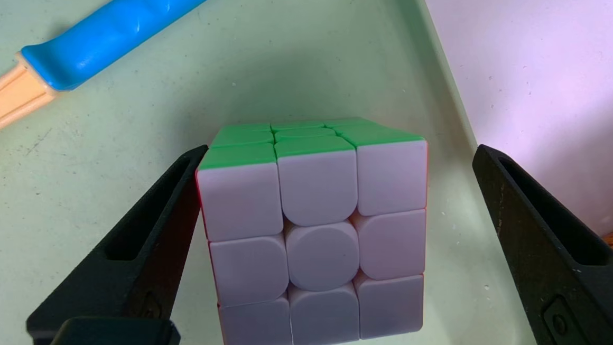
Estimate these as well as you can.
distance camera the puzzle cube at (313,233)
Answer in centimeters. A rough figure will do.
That's 9 centimeters.
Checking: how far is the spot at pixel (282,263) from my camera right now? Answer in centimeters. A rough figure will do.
Close to 9 centimeters.
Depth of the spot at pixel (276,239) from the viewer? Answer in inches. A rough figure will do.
Around 3 inches.
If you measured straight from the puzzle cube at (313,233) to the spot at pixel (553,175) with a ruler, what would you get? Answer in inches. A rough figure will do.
Roughly 6 inches in a straight line.
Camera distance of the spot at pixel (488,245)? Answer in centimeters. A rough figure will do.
About 16 centimeters from the camera.
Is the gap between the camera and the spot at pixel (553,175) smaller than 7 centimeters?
no
